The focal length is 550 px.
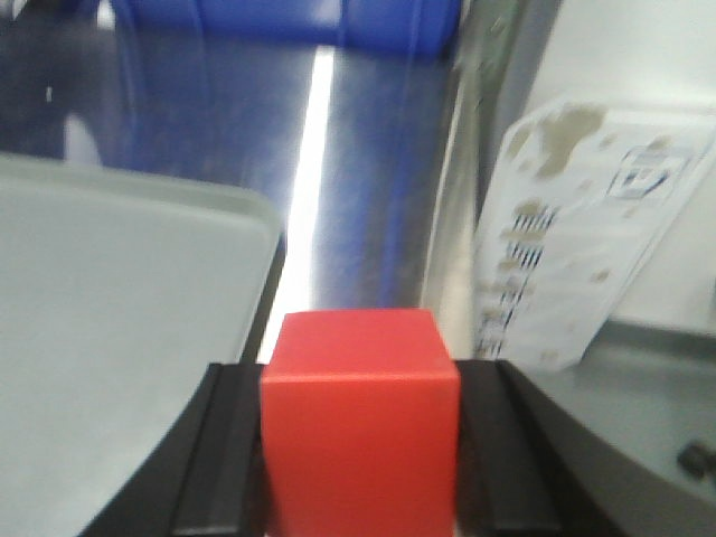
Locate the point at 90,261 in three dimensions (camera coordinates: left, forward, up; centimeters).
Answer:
(15.9, 33.3, -0.6)

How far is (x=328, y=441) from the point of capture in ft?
0.304

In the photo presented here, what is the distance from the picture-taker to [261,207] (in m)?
0.350

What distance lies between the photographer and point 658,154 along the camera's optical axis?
30.47 inches

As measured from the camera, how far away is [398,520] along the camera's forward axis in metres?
0.098

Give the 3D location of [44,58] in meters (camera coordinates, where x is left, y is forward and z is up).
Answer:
(0.261, 0.466, 0.160)

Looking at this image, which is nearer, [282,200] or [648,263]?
[282,200]

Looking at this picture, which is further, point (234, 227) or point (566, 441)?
point (234, 227)

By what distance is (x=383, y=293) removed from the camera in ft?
1.104

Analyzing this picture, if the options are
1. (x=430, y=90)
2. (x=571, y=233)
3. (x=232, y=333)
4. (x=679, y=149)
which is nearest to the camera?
(x=232, y=333)

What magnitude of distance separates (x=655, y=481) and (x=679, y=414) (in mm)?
1134

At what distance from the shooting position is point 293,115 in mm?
436

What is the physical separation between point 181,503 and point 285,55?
1.507ft

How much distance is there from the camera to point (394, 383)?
9.1 centimetres

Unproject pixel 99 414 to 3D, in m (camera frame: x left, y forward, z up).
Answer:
(0.128, 0.277, -0.081)

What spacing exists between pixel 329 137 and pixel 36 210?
0.204 meters

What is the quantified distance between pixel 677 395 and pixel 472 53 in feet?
2.810

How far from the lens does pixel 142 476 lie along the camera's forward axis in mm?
80

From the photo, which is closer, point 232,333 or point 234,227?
point 232,333

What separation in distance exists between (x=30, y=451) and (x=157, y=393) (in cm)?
6.1

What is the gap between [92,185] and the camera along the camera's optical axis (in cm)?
36.2

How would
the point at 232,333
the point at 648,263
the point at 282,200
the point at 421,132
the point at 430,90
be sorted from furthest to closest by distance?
the point at 648,263, the point at 430,90, the point at 421,132, the point at 282,200, the point at 232,333

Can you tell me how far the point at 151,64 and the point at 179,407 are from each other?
313 millimetres
